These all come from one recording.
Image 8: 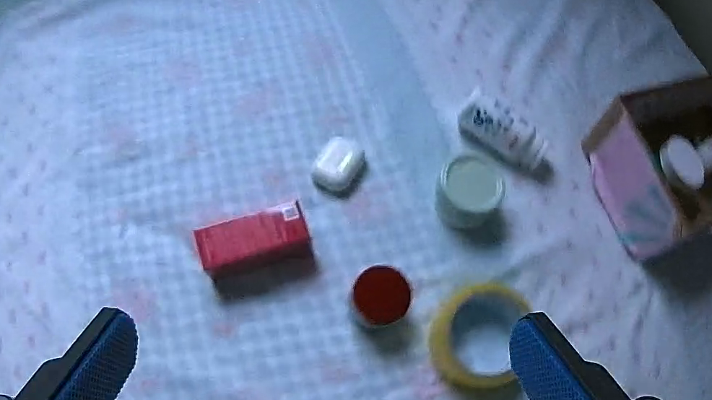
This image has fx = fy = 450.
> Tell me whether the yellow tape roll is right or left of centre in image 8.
Right
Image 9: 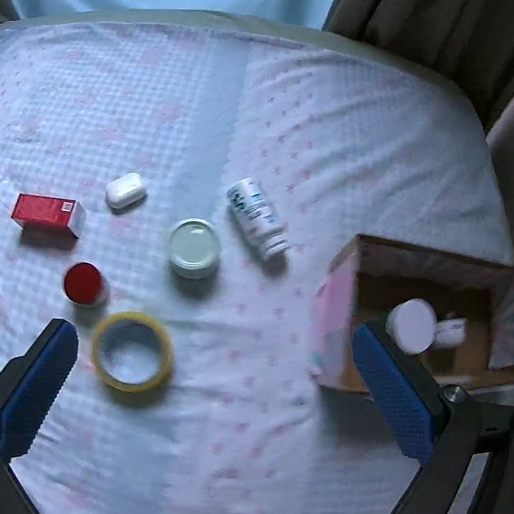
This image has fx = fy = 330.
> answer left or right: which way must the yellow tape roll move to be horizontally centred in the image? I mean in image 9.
Right
